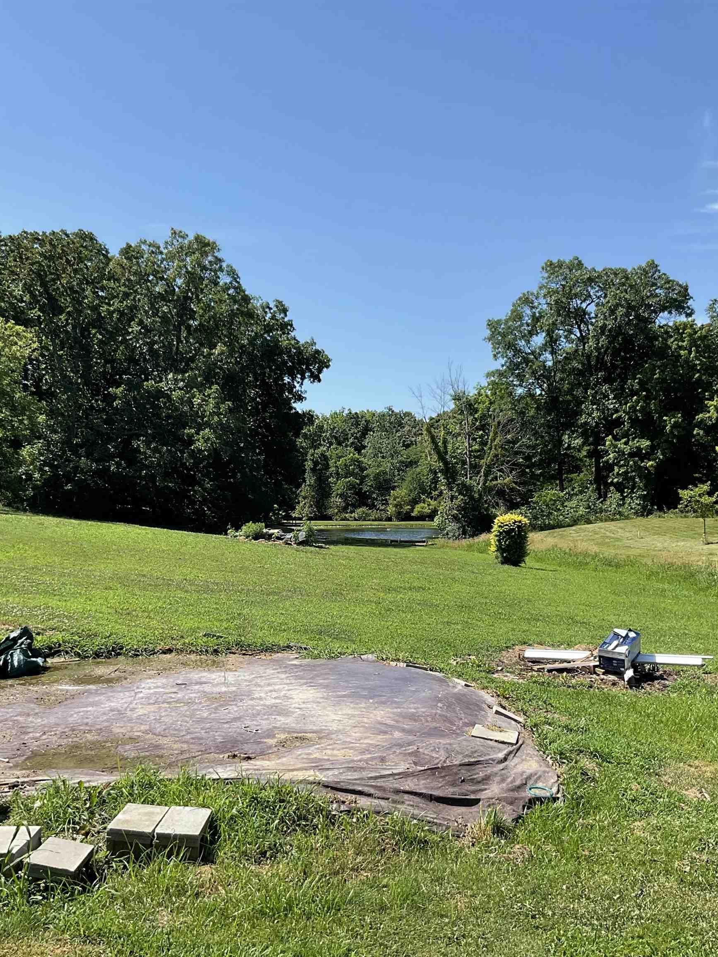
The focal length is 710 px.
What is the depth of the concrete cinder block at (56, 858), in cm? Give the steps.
Edges: (27, 858), (92, 858)
True size ≈ 32.3 cm
Apparent size = 92 - 27 = 65 px
Depth = focal length × true size / apparent size = 710 × 32.3 / 65 = 352.8 cm
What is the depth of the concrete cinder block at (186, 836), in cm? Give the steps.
Edges: (191, 806), (180, 858)
True size ≈ 28.0 cm
Apparent size = √((191 - 180)² + (858 - 806)²) = 53 px
Depth = focal length × true size / apparent size = 710 × 28.0 / 53 = 375.1 cm
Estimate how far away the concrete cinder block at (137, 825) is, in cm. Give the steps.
Edges: (106, 847), (168, 808)
True size ≈ 39.2 cm
Apparent size = √((168 - 106)² + (847 - 808)²) = 73 px
Depth = focal length × true size / apparent size = 710 × 39.2 / 73 = 381.3 cm
